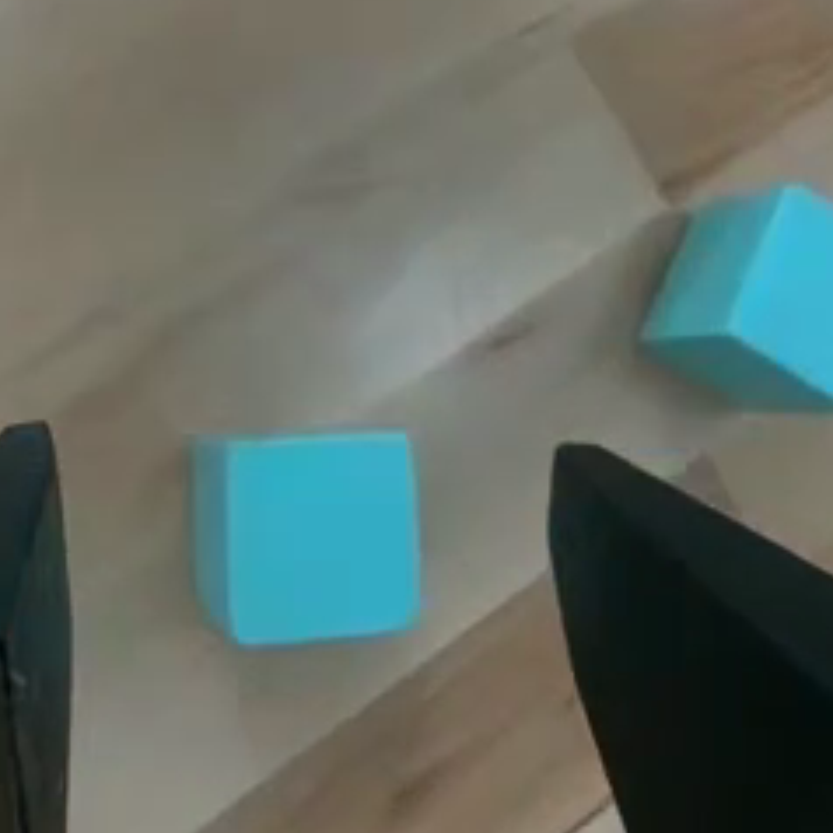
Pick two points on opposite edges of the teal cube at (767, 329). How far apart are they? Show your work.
Physical span: about 4.1 cm
Edges: (733, 401), (829, 202)
Span in the image = sqrt((829 - 733)^2 + (401 - 202)^2) = 221 px
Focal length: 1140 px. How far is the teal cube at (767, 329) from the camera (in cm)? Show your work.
Distance = focal length * physical span / span in the image = 1140 * 4.1 / 221 = 21.1 cm
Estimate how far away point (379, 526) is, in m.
0.172
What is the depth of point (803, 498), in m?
0.226
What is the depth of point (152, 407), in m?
0.195
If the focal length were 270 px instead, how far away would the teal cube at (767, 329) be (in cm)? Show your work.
Distance = focal length * physical span / span in the image = 270 * 4.1 / 221 = 5.0 cm
